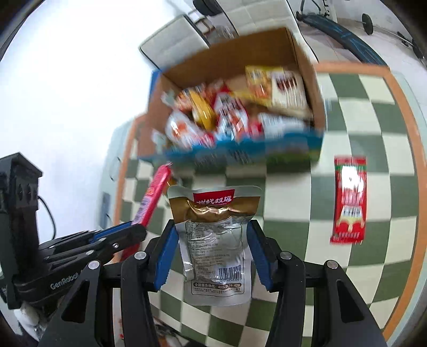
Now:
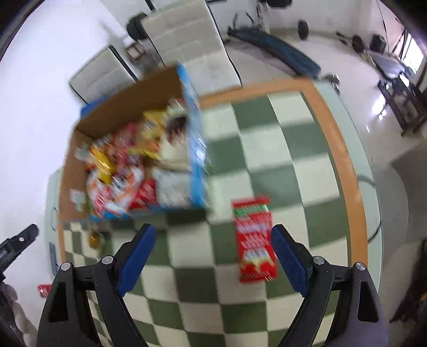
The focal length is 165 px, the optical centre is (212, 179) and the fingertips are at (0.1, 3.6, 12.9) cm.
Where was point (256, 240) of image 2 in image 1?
[353, 197]
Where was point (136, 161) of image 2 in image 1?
[239, 106]
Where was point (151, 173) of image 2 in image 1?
[256, 118]
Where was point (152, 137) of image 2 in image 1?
[260, 85]
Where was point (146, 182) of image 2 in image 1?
[252, 125]
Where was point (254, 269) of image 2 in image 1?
[347, 229]
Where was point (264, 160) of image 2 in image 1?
[359, 127]
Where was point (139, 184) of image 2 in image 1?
[246, 125]
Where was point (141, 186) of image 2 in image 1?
[248, 127]
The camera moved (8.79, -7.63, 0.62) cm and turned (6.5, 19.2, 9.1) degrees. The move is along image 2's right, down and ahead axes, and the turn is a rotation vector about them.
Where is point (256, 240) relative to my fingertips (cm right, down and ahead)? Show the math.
In image 1: (353, 197)
Lens distortion: too large to triangulate
Depth by eye ~ 26.1 cm
Right of the camera ~ 7.5 cm
Down from the camera ~ 10.3 cm
From the fingertips = (right, down, depth) - fingertips = (7.5, 10.3, 26.1) - (0.1, 3.6, 12.9) = (7.4, 6.7, 13.2) cm
If I closed now, would that point be between the fingertips? no
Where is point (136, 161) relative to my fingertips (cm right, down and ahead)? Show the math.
In image 1: (239, 106)
Lens distortion: too large to triangulate
Depth by eye ~ 32.7 cm
Right of the camera ~ -16.3 cm
Down from the camera ~ -3.9 cm
From the fingertips = (right, down, depth) - fingertips = (-16.3, -3.9, 32.7) - (0.1, 3.6, 12.9) = (-16.4, -7.5, 19.8) cm
If I closed now, would that point be between the fingertips? no
